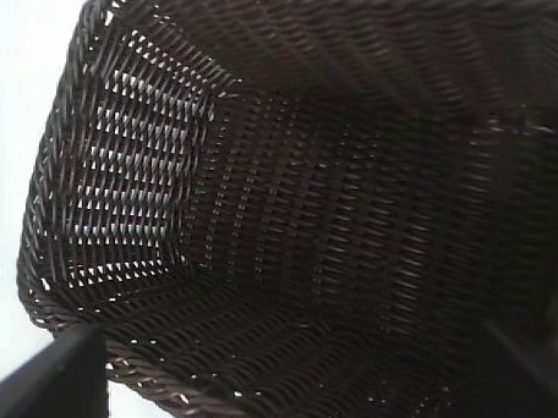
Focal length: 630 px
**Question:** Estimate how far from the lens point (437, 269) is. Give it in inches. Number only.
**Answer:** 12.2

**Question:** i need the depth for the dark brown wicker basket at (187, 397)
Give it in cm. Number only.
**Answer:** 26.6

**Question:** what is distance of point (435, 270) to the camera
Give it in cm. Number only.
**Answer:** 31.1

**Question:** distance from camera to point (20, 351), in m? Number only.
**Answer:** 0.481

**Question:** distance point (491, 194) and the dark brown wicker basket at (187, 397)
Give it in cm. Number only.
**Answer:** 17.0

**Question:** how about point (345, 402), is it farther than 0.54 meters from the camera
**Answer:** No

